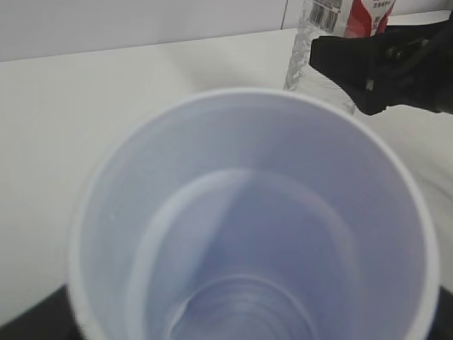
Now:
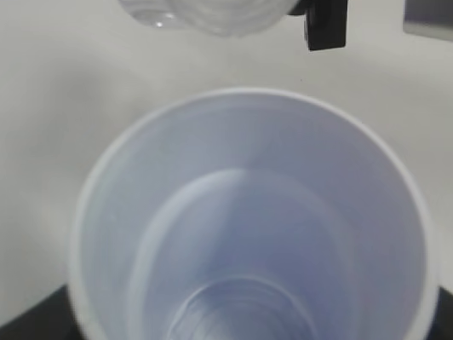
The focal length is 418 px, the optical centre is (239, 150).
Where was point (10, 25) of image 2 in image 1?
[178, 70]
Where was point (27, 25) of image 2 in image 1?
[191, 74]
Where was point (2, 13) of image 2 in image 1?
[174, 58]
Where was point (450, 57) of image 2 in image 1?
out of view
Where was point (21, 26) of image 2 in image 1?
[186, 73]
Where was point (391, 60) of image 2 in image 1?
out of view
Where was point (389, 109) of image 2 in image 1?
out of view
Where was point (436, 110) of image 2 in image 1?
out of view
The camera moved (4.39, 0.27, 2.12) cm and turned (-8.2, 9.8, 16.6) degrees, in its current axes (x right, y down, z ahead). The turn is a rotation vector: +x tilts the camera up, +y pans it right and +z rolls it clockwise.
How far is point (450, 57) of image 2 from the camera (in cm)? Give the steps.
Same point in image 1: out of view, so can't triangulate
Estimated depth ≈ 39.8 cm
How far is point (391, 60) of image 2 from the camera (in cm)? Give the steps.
Same point in image 1: out of view, so can't triangulate
Estimated depth ≈ 39.0 cm
